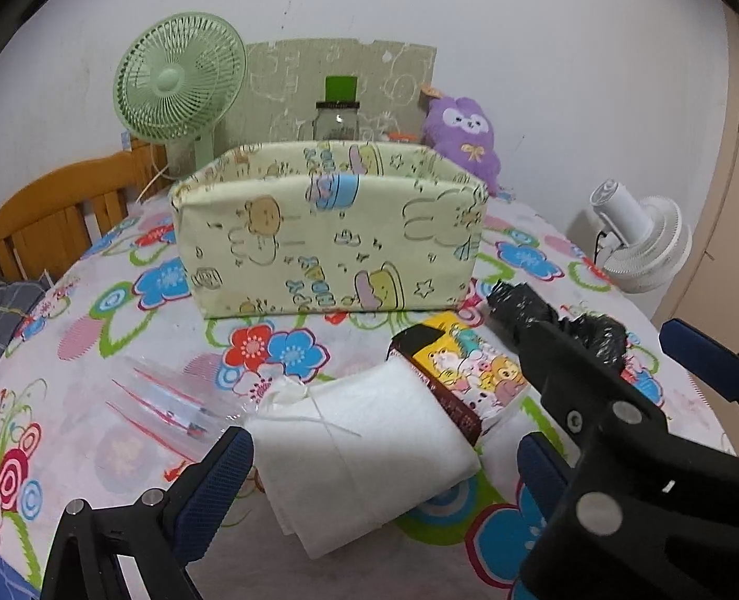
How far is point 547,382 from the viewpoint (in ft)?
0.22

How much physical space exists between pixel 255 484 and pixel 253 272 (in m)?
0.12

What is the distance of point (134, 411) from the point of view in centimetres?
12.9

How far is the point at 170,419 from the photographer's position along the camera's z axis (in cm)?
12.8

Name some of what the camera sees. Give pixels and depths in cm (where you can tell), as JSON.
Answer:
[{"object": "clear zip bag", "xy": [167, 396]}, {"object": "flowered tablecloth", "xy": [94, 443]}, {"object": "folded white cloth", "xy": [360, 443], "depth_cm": 12.0}]

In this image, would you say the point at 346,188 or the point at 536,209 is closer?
the point at 346,188

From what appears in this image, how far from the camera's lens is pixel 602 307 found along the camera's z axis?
26.2 centimetres

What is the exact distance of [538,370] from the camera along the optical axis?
3.19 inches

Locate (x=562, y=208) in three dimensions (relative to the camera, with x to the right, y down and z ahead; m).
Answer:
(0.505, -0.258, 0.719)

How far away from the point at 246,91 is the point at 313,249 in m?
0.56

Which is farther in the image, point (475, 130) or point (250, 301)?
point (475, 130)

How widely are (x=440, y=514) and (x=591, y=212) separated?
0.92 metres

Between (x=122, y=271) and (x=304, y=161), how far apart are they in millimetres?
231

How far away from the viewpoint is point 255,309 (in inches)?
8.37

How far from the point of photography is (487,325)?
227 mm

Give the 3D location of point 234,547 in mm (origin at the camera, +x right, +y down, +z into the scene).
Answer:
(-60, 103, 98)

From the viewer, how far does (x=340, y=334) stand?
0.692 feet

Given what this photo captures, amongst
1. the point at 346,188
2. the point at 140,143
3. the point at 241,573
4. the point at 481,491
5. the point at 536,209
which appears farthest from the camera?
the point at 536,209
